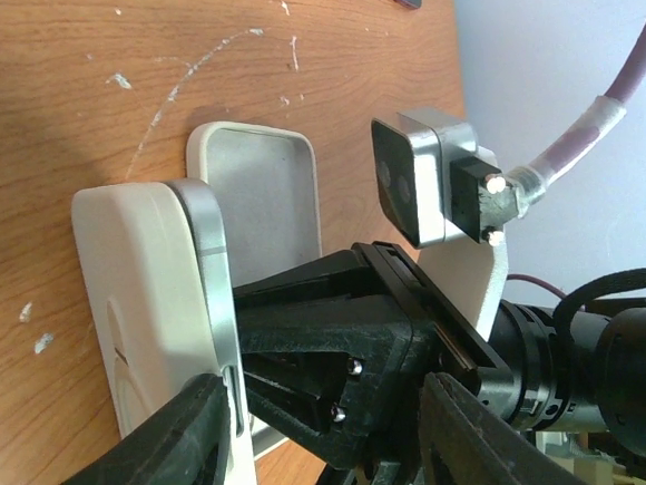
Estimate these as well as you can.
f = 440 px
In this image, which is closer: point (x=546, y=326) or point (x=629, y=156)?
(1) point (x=546, y=326)
(2) point (x=629, y=156)
1
How much further from the camera does point (x=335, y=8) appear to be than point (x=442, y=405)?
(1) 21.6 cm
(2) 34.6 cm
1
Depth to point (x=590, y=359), please.
(1) 11.4 cm
(2) 17.5 cm
2
If I drew a straight line from point (x=93, y=409) to point (x=590, y=359), how long would it be?
(1) 32.2 cm
(2) 18.8 cm
2
Find the distance between point (x=629, y=156) and point (x=442, y=405).
(1) 28.5 cm
(2) 66.5 cm
(3) 18.6 cm
(4) 43.5 cm
2
Tell me the distance from the camera to point (x=443, y=353).
(1) 14.7 cm
(2) 36.8 cm
(3) 23.2 cm
1
How far off is point (x=93, y=409) from whoever took this picture?
(1) 14.4 cm
(2) 3.5 cm
(3) 7.1 cm
(4) 29.3 cm
1
Quick check: how far is point (x=335, y=8) from point (x=443, y=353)?
(1) 62.4 cm
(2) 39.2 cm
(3) 24.6 cm
(4) 15.4 cm
3
